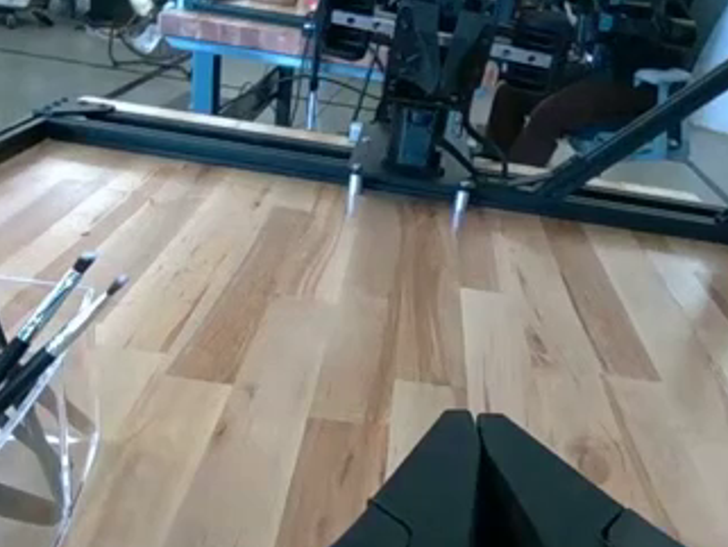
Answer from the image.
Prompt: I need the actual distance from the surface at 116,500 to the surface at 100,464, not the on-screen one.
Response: 0.027 metres.

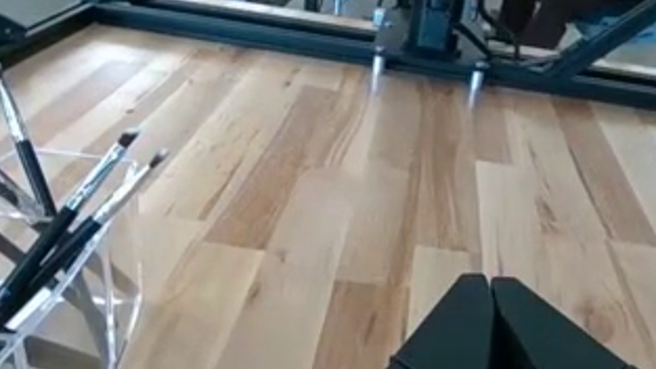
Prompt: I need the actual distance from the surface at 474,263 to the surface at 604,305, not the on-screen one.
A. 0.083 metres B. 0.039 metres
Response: A

